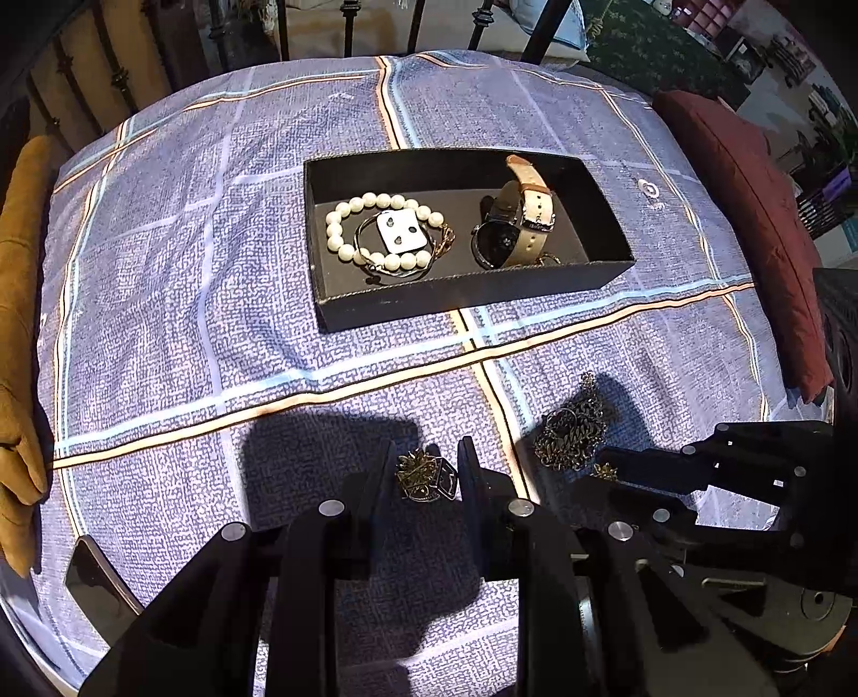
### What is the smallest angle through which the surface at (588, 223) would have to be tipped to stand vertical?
1°

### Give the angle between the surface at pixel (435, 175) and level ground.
85°

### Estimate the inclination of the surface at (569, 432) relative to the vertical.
79°

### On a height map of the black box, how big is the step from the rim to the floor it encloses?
4.2 centimetres

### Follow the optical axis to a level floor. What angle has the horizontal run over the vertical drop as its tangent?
23°

